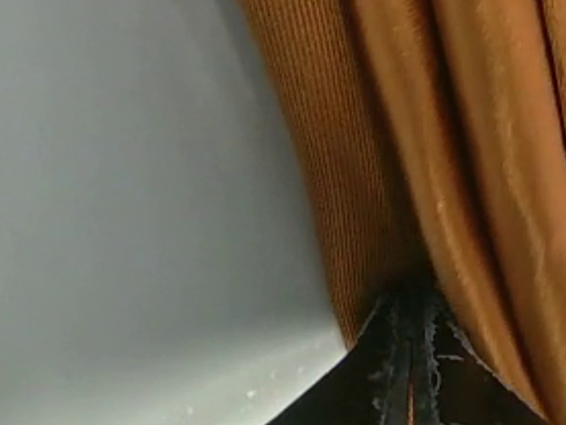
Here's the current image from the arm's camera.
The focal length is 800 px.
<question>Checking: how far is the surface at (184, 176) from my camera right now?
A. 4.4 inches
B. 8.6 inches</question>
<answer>A</answer>
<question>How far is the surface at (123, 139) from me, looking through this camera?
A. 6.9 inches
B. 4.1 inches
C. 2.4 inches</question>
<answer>B</answer>
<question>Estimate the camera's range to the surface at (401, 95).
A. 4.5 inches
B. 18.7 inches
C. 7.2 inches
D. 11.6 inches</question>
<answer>A</answer>
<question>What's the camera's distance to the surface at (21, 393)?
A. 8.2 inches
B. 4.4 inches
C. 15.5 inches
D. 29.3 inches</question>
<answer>B</answer>
